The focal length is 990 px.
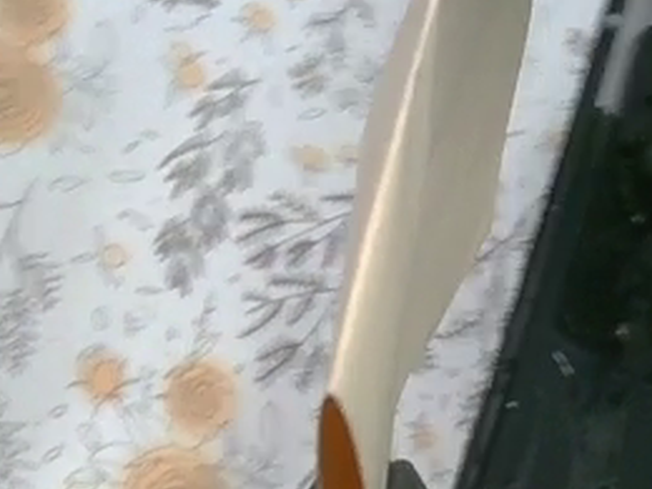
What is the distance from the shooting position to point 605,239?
483 millimetres

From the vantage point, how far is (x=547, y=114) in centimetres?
50.5

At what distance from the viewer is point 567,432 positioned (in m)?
0.444

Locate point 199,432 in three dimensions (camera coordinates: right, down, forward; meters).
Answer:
(-0.049, 0.073, 0.377)

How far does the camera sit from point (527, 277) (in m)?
0.466

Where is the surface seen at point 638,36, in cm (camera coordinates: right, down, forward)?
(17.2, -11.3, 54.6)

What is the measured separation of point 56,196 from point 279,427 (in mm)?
124

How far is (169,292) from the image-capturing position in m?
0.393

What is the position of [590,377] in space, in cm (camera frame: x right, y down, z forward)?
(12.6, 6.3, 45.9)

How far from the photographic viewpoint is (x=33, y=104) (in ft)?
1.311

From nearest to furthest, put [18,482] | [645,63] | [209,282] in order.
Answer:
[18,482], [209,282], [645,63]

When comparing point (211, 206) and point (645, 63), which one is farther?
point (645, 63)

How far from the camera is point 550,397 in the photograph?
44.7cm

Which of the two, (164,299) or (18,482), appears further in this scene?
(164,299)

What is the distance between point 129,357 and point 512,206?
7.92 inches

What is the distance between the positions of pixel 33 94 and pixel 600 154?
27.1 centimetres

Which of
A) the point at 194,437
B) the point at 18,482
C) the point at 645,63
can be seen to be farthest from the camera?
the point at 645,63

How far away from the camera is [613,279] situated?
18.80 inches

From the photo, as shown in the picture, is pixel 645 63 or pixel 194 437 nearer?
pixel 194 437

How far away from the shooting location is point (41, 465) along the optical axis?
1.153ft

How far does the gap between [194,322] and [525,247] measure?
169mm

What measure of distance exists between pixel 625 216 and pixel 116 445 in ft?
0.905

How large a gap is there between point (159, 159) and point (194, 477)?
5.14 inches
